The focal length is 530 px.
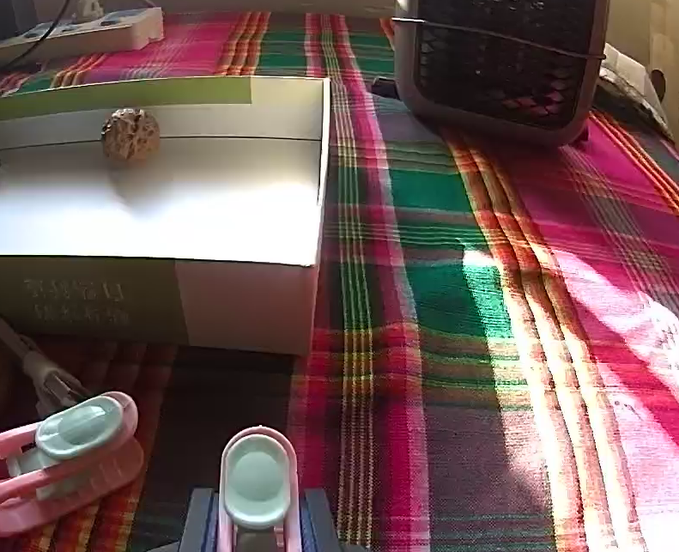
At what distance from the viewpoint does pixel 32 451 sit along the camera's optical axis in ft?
0.35

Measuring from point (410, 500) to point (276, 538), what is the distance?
0.04 meters

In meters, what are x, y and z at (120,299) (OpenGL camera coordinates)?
(-0.063, -0.005, -0.143)

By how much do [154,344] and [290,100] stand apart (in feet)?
0.48

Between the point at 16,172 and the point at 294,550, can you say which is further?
the point at 16,172

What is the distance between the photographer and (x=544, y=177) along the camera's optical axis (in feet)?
0.89

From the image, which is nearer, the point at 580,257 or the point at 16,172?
the point at 580,257

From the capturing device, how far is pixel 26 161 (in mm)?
246

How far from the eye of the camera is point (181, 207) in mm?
215

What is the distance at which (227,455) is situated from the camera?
10.9 centimetres

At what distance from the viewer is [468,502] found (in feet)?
0.42

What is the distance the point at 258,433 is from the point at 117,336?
68 millimetres

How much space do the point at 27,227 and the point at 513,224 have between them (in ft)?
0.70

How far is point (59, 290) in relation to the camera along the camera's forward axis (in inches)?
5.55

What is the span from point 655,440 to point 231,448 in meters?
0.14

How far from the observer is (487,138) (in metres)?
0.30

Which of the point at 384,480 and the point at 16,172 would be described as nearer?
the point at 384,480

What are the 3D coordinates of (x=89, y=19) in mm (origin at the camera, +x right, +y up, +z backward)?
(-221, 257, -422)

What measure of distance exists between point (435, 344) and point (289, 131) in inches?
5.67

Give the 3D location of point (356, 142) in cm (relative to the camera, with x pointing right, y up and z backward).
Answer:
(1.0, 7.1, -27.6)

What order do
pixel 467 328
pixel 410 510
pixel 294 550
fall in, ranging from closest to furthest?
pixel 294 550
pixel 410 510
pixel 467 328

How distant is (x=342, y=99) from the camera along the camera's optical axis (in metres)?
0.32

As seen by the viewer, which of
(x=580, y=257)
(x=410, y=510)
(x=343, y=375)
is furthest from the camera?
(x=580, y=257)
